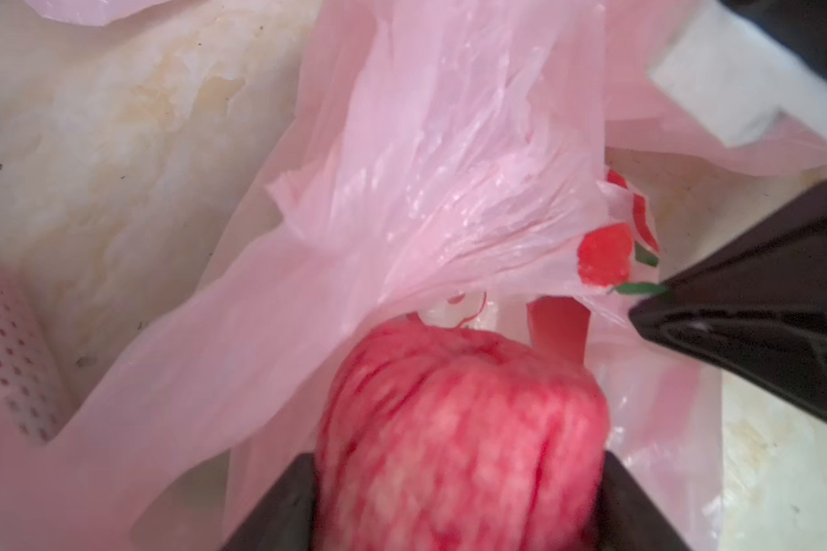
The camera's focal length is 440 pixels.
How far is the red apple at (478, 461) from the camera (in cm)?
7.9
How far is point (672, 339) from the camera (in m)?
0.172
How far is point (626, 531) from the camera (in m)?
0.071
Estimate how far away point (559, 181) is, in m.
0.133
